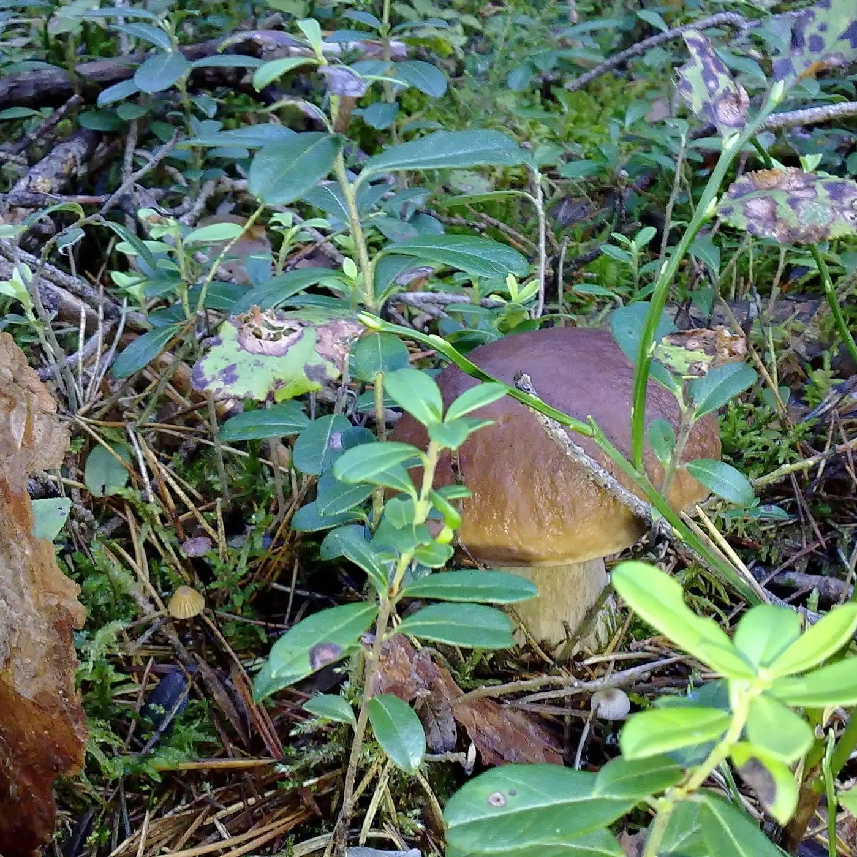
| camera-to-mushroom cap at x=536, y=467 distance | 0.33 m |
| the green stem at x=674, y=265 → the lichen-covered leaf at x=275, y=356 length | 0.11 m |
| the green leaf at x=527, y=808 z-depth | 0.23 m |
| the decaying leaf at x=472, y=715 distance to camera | 0.34 m |
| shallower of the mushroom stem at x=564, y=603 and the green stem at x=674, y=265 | The green stem |
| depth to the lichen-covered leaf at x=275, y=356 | 0.30 m |
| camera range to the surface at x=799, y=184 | 0.28 m |
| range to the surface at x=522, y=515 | 0.33 m |
